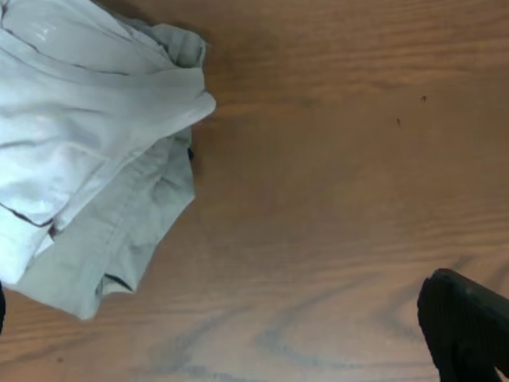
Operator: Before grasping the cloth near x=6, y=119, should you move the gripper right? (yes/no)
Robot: no
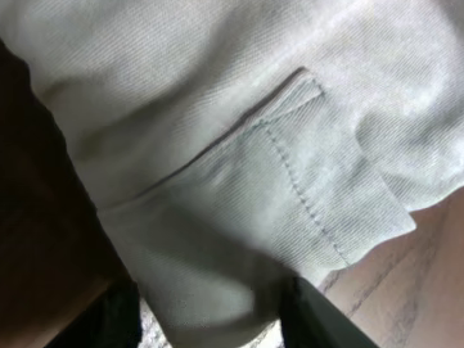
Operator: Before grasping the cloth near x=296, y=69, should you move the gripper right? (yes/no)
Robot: yes
